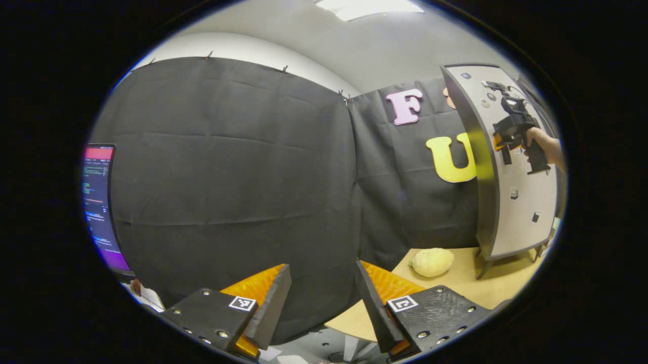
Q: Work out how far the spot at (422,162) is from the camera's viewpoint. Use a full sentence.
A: Measured from the camera, the spot at (422,162) is 90.8 cm away.
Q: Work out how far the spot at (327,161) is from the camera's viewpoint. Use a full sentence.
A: Measured from the camera, the spot at (327,161) is 105.7 cm away.
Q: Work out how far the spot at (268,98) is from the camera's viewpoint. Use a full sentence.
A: Measured from the camera, the spot at (268,98) is 79.1 cm away.
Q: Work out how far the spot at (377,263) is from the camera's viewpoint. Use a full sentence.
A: Measured from the camera, the spot at (377,263) is 110.2 cm away.
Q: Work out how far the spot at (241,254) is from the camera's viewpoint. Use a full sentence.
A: Measured from the camera, the spot at (241,254) is 56.8 cm away.
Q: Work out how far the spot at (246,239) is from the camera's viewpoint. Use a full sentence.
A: Measured from the camera, the spot at (246,239) is 60.3 cm away.
